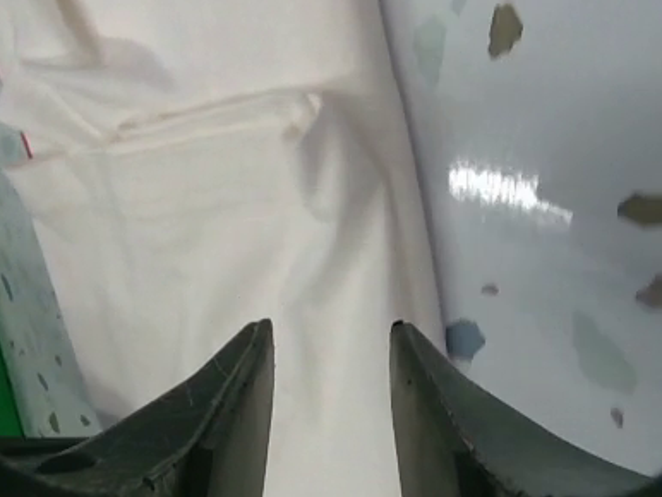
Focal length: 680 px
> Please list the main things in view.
White cloth, speckled surface, dark gripper fingers
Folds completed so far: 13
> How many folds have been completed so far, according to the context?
13 folds
> Of pixel [409, 352] and the cloth near [203, 175], is the latter farther from the camera? Return a boolean.
true
> I'd like to know the distance between pixel [208, 386] and pixel [551, 108]. (in cm)
roughly 10.1 centimetres
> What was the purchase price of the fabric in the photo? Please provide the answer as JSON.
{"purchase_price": null, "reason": "The price cannot be determined from the photo."}
> Pick the nearer of pixel [551, 108] and pixel [276, 461].
pixel [551, 108]
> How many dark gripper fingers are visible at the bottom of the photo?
There are two dark gripper fingers visible.
